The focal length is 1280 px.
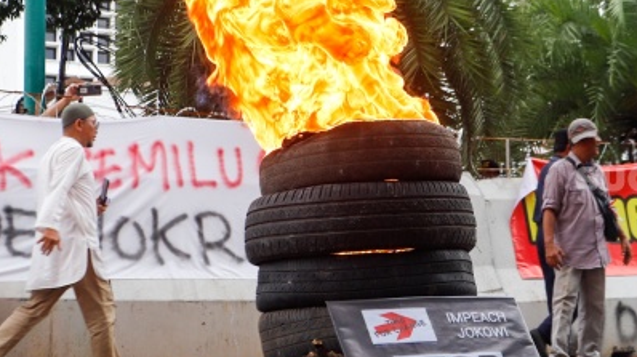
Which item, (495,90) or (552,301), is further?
(495,90)

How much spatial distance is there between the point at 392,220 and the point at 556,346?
4.90 m

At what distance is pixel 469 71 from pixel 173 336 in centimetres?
678

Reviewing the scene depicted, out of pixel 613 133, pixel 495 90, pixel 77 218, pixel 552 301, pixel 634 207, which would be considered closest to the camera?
pixel 77 218

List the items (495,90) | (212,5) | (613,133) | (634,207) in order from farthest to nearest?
(613,133) → (495,90) → (634,207) → (212,5)

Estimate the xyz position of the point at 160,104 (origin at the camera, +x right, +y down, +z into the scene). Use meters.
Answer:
(-1.85, -0.86, 15.01)

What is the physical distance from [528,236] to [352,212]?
22.5 feet

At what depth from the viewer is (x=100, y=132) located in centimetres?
1036

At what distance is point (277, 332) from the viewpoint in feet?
19.6

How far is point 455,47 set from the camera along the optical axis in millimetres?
15313

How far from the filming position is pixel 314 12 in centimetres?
660

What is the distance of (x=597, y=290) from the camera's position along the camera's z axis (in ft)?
33.8

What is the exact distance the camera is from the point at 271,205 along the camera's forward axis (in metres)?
6.03

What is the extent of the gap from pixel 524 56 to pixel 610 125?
6.07 metres

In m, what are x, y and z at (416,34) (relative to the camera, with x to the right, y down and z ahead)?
(1.16, -1.70, 15.13)

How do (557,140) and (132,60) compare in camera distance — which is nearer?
(557,140)

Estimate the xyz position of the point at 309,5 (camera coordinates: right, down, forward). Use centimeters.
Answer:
(-5, -89, 663)

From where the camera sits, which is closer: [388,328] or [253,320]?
[388,328]

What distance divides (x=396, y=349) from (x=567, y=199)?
5.10 m

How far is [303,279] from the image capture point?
5828 mm

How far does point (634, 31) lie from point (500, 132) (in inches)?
224

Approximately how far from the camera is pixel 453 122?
16.3 m

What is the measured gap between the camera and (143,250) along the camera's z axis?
33.5 ft
